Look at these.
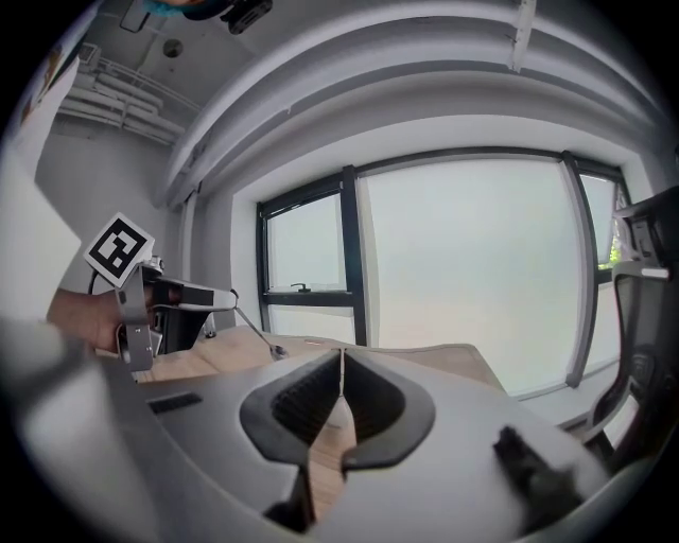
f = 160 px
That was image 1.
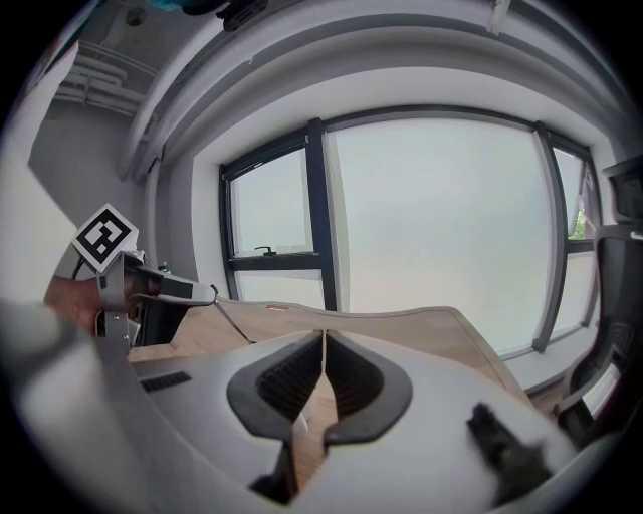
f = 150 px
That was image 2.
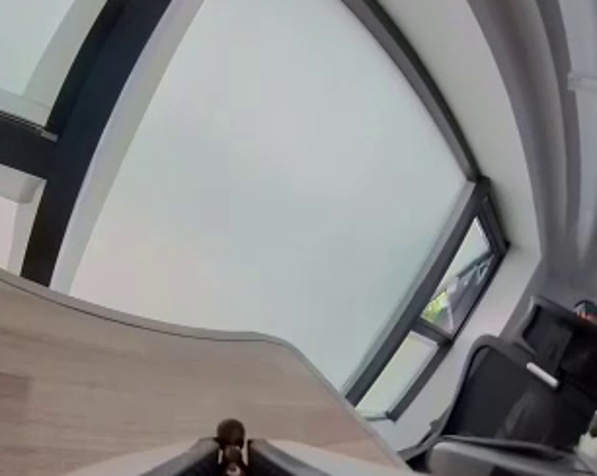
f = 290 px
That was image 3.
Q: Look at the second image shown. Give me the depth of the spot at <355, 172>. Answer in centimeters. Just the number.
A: 83.2
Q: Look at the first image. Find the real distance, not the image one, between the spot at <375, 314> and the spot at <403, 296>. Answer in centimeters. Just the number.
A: 22.0
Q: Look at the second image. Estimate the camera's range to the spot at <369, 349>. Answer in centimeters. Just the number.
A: 7.7
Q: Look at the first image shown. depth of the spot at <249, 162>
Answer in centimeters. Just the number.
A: 106.2
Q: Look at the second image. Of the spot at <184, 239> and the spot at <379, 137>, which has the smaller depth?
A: spot at <379, 137>
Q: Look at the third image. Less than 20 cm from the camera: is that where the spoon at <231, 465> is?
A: yep
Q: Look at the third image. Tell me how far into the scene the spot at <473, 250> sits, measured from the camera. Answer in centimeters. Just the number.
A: 210.2
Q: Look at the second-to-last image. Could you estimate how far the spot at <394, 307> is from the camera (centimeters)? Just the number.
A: 84.4
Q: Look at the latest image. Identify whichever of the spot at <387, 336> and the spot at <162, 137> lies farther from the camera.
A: spot at <387, 336>
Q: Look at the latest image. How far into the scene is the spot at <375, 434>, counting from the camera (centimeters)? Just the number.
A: 43.7
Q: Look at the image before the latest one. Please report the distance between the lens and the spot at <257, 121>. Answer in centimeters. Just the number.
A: 70.9
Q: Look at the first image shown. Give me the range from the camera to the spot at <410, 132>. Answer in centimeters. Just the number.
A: 66.2
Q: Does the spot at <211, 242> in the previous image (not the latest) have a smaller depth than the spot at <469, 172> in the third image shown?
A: yep
